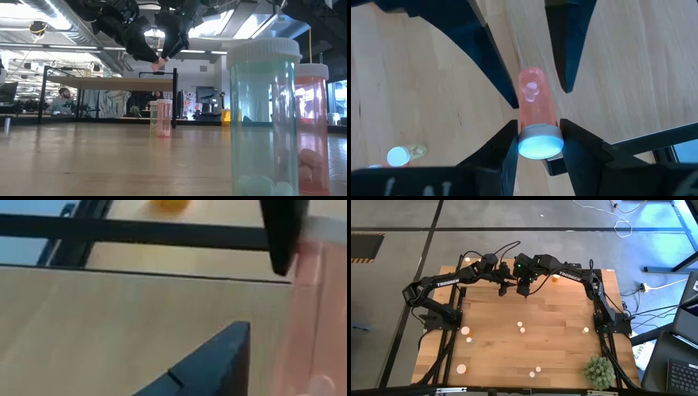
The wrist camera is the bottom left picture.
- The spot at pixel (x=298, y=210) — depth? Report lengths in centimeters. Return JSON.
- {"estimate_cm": 10.7}
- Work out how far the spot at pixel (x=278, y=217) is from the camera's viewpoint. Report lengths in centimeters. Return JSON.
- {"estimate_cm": 10.7}
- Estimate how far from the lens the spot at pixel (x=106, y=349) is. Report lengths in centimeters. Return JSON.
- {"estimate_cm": 17.6}
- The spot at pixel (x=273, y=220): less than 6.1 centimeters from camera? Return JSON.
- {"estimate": false}
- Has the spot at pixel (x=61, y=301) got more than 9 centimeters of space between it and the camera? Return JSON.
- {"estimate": true}
